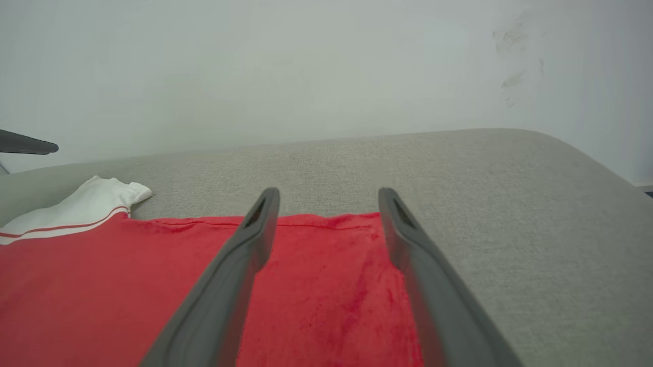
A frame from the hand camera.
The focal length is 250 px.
Query: Depth reading at the pale wall at (306, 67)? Give it in centimetres. Number only.
Result: 51.2
Query: Which is the more distant of point (93, 40) and point (257, 227)?
Result: point (93, 40)
Query: Am I right that point (371, 286) is closer to the camera than point (234, 189), or not?
Result: yes
Query: Does point (150, 199) or point (479, 80) sit farther from the camera?
Result: point (479, 80)
Query: What's the spatial distance between point (234, 189) and the pale wall at (306, 67)? Give it in centimetres. Number only.
Result: 33.0
Query: please estimate depth for point (57, 59)
Give it in centimetres. Number only.
Result: 52.1
Query: how far between point (257, 227) and point (93, 40)
Give it in centimetres. Number only.
Result: 68.9
